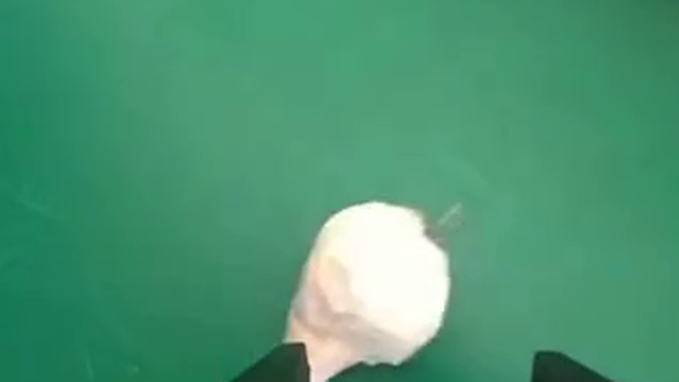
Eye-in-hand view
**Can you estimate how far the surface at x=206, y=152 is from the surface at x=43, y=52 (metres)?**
About 0.062 m, straight-line.

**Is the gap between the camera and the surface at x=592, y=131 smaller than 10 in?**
Yes.

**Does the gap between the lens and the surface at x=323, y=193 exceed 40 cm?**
No.

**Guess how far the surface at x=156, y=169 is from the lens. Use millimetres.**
Maybe 215 mm.

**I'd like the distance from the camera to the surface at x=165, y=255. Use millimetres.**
208 mm or so.

